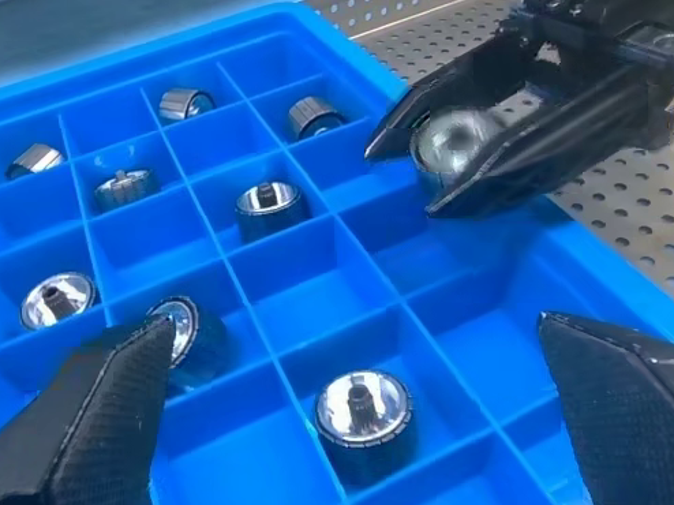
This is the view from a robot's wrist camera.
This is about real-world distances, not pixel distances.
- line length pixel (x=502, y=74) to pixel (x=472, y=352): 114 mm
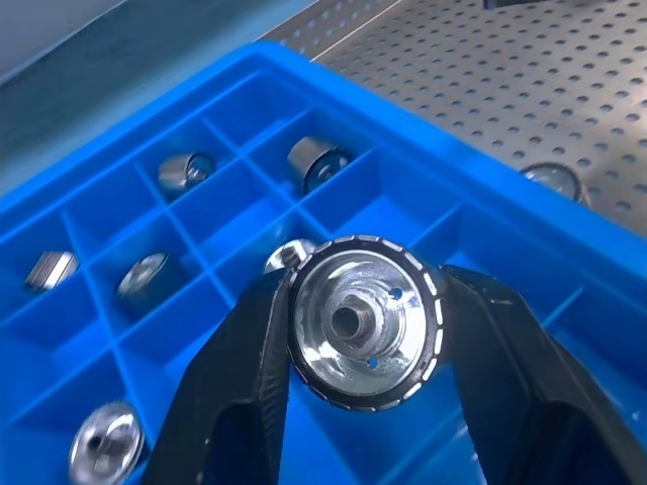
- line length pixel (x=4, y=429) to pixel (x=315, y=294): 146 mm
